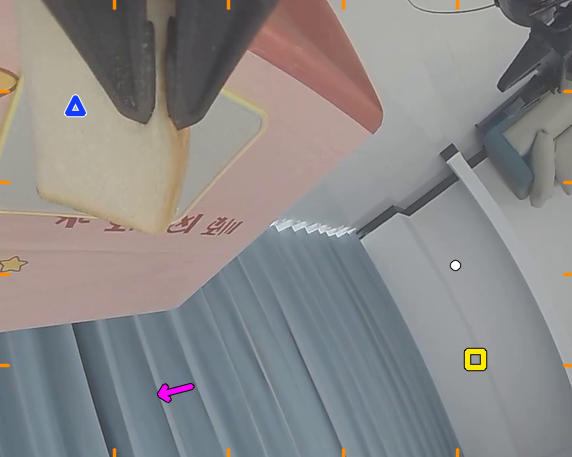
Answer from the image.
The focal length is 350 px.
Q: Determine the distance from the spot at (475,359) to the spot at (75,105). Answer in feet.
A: 12.0 feet.
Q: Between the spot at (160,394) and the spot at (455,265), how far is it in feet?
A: 10.2 feet.
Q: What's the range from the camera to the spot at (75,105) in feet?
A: 0.3 feet.
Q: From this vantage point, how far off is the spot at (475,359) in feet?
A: 10.0 feet.
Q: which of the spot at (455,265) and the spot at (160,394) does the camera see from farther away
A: The spot at (455,265).
